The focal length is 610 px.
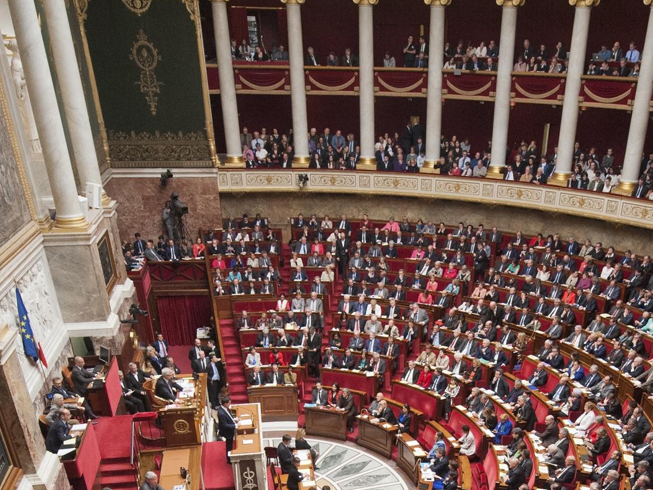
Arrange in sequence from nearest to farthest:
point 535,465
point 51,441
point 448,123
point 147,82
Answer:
point 51,441
point 535,465
point 147,82
point 448,123

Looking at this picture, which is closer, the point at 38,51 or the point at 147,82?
the point at 38,51

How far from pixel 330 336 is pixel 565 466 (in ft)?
18.3

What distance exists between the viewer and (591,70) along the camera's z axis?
15447 millimetres

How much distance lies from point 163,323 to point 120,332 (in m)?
4.07

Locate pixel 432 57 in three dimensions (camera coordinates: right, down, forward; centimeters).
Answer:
(286, -508, 1655)

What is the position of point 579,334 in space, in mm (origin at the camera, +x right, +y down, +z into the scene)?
(4783, 1685, 11597)

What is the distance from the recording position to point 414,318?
515 inches

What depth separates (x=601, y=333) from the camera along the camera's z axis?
440 inches

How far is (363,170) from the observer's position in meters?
17.3

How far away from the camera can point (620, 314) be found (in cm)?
1186

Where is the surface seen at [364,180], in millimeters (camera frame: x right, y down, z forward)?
(1073, -1825, 17289)

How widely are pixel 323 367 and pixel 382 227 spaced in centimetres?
581

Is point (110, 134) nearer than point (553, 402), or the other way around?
point (553, 402)

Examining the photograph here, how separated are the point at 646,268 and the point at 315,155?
9.02m

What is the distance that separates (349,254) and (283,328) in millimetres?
3369

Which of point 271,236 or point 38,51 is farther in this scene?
point 271,236

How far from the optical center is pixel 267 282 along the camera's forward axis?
14.4 metres

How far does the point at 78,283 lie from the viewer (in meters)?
10.4

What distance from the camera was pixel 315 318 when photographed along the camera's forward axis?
13374 millimetres

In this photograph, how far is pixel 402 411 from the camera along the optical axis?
37.0 feet

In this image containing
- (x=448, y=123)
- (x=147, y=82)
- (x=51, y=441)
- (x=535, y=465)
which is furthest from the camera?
(x=448, y=123)

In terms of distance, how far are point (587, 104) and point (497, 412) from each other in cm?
882
